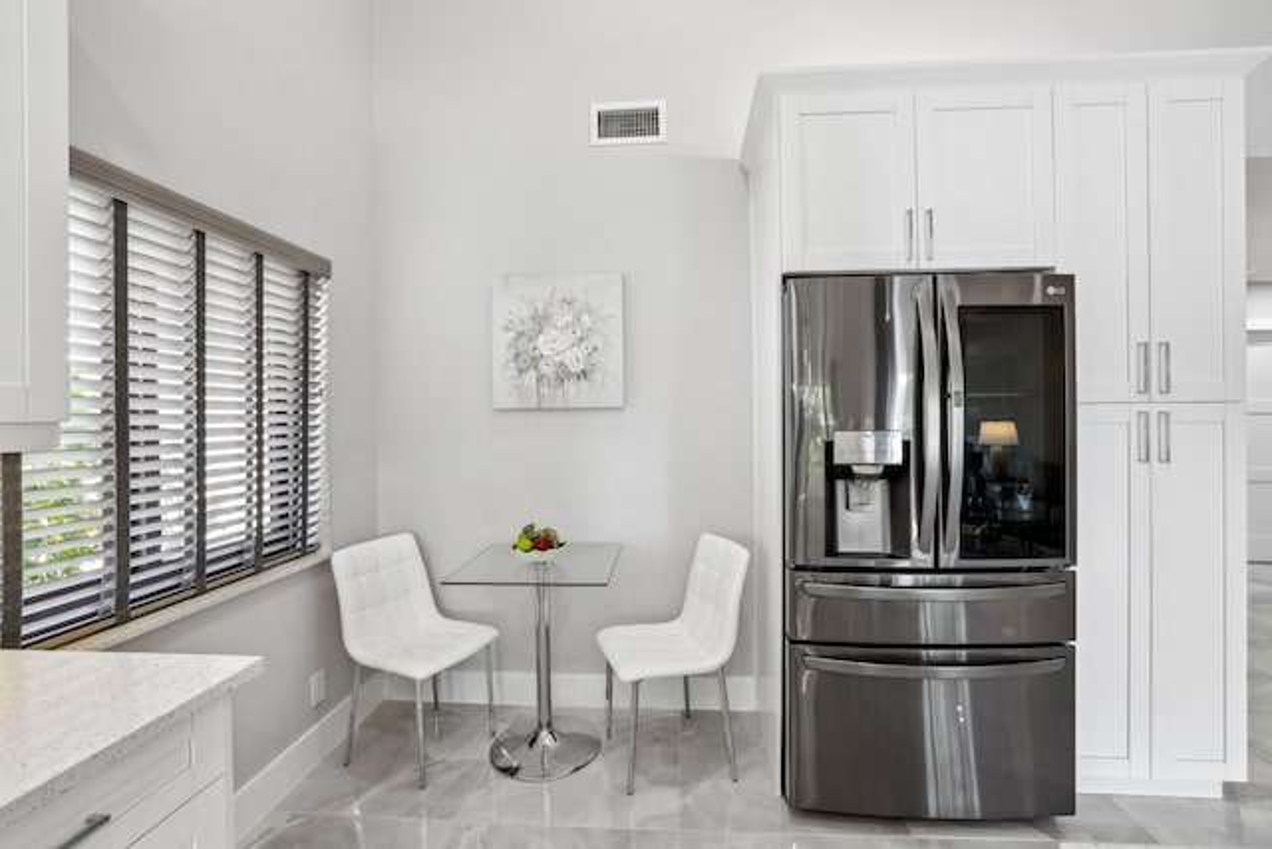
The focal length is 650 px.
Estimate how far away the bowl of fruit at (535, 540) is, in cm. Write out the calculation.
Edges: (511, 545), (565, 545)
Actual size ≈ 20.3 cm
Size in the image = 565 − 511 = 54 px
Distance from the camera = focal length × actual size / size in the image = 650 × 20.3 / 54 = 244.4 cm
